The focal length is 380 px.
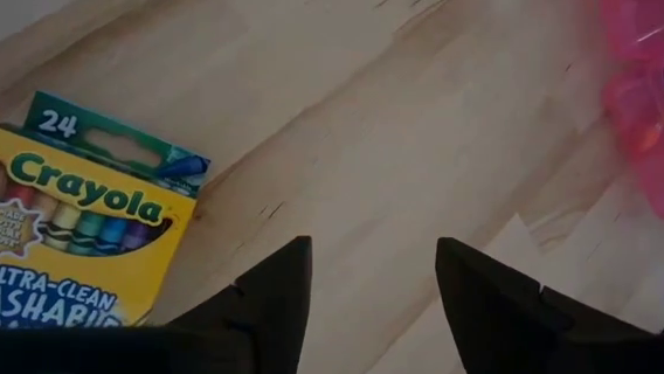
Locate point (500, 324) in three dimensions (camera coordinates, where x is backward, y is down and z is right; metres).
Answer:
(-0.071, 0.026, 0.032)

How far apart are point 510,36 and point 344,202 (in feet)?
0.507

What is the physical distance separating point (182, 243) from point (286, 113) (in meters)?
0.080

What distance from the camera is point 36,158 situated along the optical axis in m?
0.134

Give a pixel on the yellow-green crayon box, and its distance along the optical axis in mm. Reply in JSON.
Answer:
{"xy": [74, 246], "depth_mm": 140}

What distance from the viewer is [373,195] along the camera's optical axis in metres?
0.212

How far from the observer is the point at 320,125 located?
19.9 cm

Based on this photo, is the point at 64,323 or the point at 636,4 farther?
the point at 636,4

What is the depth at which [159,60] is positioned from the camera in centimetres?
17.1

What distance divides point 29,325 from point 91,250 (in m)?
0.032

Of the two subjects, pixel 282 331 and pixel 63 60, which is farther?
pixel 63 60

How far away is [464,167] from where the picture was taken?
9.18 inches

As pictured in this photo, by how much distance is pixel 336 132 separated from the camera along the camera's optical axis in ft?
0.664

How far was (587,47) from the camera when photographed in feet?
0.867

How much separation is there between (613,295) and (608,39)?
0.654 feet

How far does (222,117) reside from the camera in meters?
0.182

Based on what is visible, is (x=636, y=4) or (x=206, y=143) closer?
(x=206, y=143)

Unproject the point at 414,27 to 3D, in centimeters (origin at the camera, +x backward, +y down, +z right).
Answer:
(-21.5, -9.1, 4.7)
